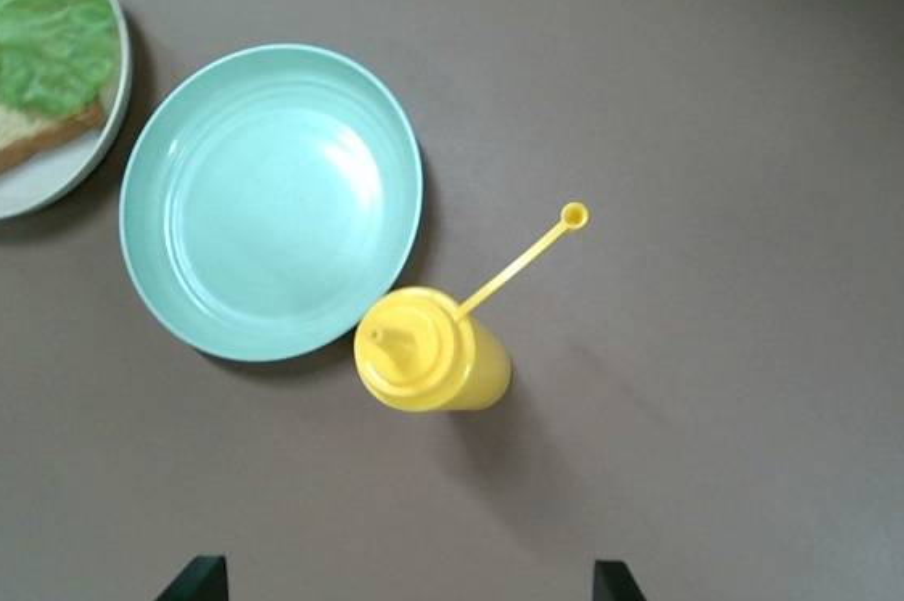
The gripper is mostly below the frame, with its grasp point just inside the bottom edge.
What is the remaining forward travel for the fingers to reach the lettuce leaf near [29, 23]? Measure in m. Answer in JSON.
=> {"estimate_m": 0.267}
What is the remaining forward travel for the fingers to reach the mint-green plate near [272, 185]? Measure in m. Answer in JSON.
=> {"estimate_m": 0.256}
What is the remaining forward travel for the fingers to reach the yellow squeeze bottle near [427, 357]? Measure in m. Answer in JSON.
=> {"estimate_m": 0.064}
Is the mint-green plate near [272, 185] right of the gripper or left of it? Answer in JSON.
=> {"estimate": "left"}
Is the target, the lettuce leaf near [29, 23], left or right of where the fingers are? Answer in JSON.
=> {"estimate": "left"}
